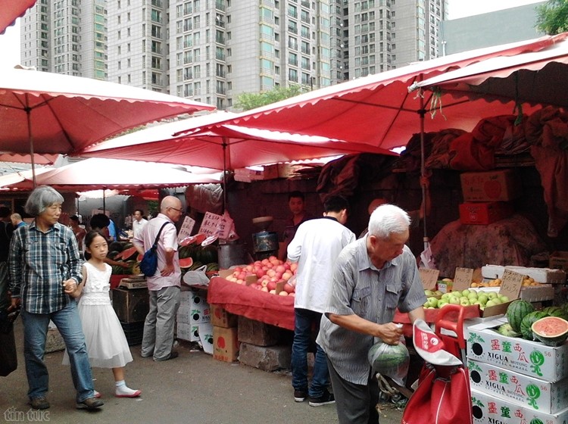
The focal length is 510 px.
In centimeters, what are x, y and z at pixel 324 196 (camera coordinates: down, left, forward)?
(-22, -57, 721)

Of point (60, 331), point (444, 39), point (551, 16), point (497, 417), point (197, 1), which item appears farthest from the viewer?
point (197, 1)

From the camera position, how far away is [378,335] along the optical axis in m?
2.54

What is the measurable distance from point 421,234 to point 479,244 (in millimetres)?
1217

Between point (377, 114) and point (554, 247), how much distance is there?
2.36 meters

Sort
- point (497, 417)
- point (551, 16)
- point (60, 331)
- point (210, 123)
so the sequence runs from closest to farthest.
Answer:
point (497, 417)
point (60, 331)
point (210, 123)
point (551, 16)

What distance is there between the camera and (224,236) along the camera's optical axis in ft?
23.1

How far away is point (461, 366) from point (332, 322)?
0.66 m

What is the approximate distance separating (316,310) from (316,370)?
520mm

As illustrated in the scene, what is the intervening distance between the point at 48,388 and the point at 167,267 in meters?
1.77

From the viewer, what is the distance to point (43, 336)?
434 cm

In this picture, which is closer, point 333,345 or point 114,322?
point 333,345

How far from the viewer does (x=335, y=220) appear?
4633 millimetres

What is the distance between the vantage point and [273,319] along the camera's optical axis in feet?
17.1

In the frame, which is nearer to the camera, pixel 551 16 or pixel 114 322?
pixel 114 322

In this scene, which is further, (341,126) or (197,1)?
(197,1)

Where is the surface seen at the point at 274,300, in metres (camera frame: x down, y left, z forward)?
(0.91, 0.10, 5.20)

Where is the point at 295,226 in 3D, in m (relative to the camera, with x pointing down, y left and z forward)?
(0.20, -0.16, 6.98)

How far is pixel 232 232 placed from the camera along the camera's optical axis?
7.11 meters

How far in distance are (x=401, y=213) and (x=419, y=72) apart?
1636 mm

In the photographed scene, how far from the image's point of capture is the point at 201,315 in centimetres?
669

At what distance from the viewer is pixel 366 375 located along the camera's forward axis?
109 inches

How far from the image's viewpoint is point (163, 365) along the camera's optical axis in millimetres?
5883
